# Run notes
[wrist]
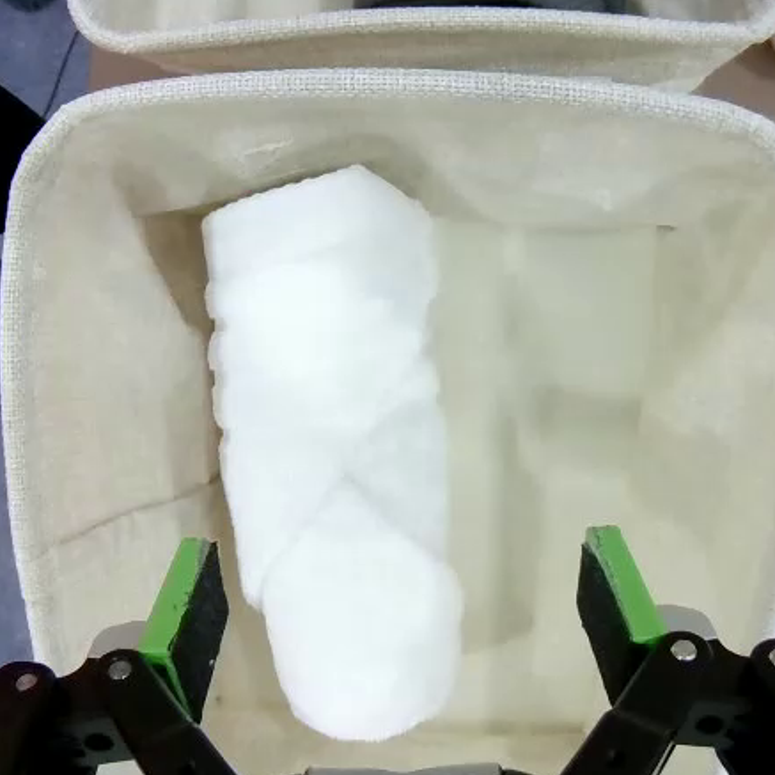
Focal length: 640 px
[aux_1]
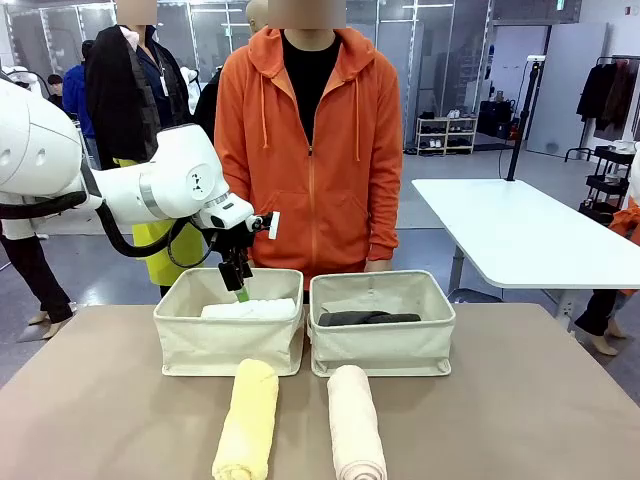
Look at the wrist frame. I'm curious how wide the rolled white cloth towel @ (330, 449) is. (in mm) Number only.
83
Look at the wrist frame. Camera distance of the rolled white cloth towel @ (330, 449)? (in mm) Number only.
217
